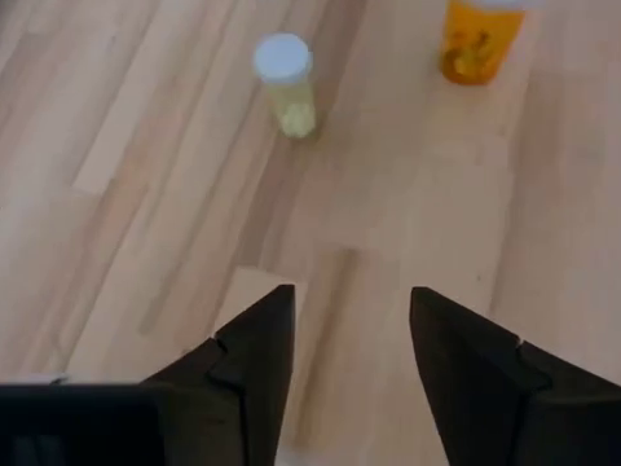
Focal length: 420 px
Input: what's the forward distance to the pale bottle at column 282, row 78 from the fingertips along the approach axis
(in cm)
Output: Roughly 11.7 cm.
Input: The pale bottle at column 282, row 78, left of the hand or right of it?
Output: Left.
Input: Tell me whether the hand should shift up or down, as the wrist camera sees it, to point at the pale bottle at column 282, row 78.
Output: Up.
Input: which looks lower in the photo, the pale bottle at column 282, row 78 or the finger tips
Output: The finger tips.
